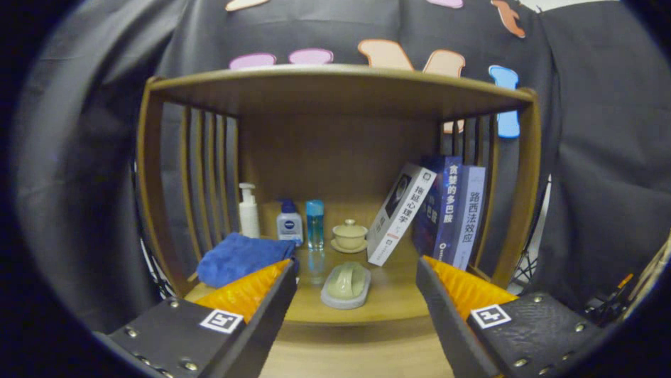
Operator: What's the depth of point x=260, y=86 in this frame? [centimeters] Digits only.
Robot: 26.0
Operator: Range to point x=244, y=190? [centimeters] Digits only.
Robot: 51.1
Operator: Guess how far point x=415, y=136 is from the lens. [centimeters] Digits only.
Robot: 57.6
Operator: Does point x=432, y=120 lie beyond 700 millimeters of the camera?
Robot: No
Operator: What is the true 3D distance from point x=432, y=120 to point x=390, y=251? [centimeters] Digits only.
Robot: 39.0
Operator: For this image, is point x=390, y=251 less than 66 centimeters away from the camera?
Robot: Yes
